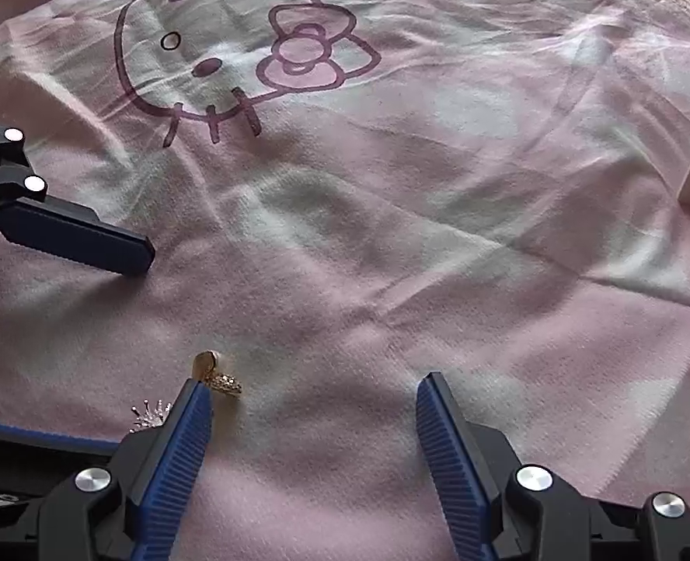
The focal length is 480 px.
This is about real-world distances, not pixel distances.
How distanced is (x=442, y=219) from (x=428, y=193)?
12mm

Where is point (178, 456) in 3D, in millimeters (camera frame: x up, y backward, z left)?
(-37, -90, 34)

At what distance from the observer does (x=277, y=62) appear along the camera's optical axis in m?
0.210

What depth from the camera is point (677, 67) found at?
8.87 inches

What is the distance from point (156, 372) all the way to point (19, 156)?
0.095 meters

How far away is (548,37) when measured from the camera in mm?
232

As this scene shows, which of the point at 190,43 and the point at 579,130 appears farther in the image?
the point at 190,43

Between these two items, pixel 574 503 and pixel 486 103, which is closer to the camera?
pixel 574 503

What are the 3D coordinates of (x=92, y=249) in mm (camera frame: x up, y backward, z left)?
(10, -138, 81)

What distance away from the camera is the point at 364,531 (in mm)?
108

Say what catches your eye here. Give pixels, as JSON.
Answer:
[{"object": "gold earring", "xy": [214, 374]}, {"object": "silver earring", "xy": [151, 413]}]

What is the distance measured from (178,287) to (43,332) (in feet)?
0.165

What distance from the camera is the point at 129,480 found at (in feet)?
0.257

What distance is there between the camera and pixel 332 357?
0.452ft

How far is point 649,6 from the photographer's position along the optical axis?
0.913 feet

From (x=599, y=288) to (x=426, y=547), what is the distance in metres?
0.100

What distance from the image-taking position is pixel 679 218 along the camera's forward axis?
167mm

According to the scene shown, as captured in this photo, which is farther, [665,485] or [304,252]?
[304,252]
